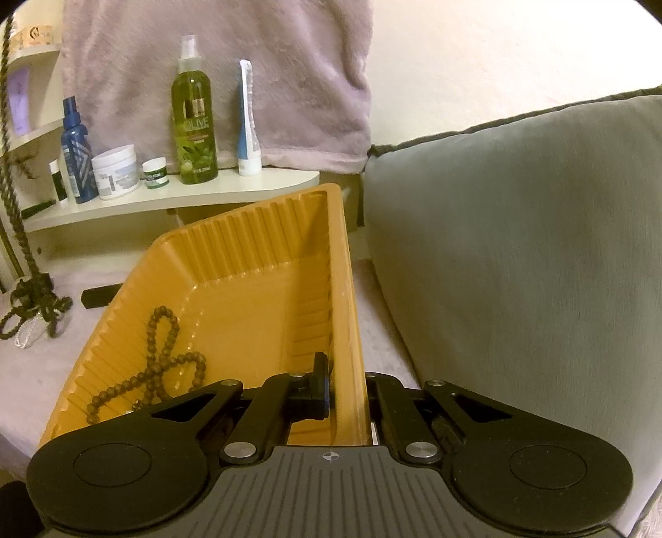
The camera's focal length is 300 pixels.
Q: What's the depth of the point at [85, 318] in this frame?
(A) 10.7 inches
(B) 5.8 inches
(C) 20.0 inches
(D) 3.1 inches
A: A
Q: What's the depth of the point at [442, 50] in this frame?
(A) 12.1 inches
(B) 5.7 inches
A: A
Q: What's the depth of the point at [394, 293] in this frame?
(A) 6.5 inches
(B) 4.1 inches
(C) 10.5 inches
A: C
